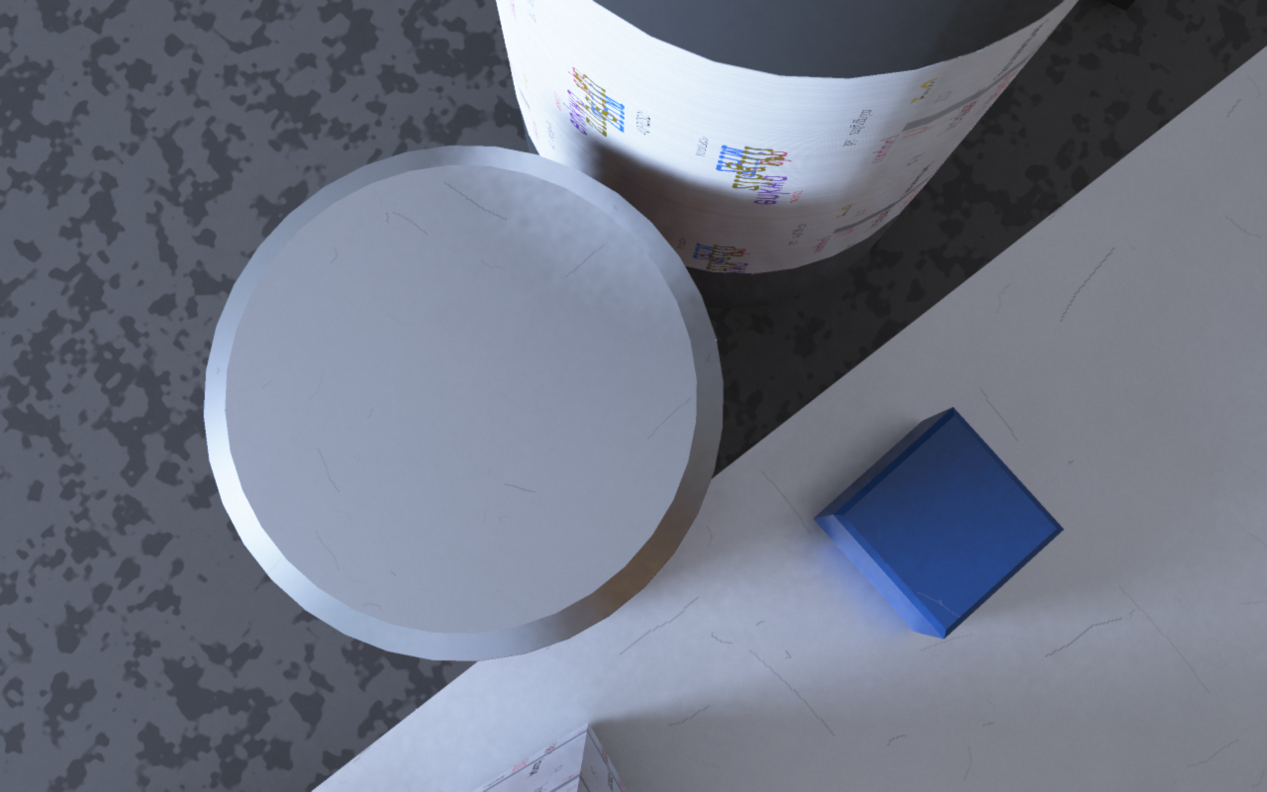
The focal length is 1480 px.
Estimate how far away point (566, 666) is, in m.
0.312
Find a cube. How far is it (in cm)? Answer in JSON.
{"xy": [938, 524], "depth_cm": 28.5}
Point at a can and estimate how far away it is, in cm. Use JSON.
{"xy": [463, 403], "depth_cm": 20.7}
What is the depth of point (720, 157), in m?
0.204
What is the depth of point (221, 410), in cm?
20.8
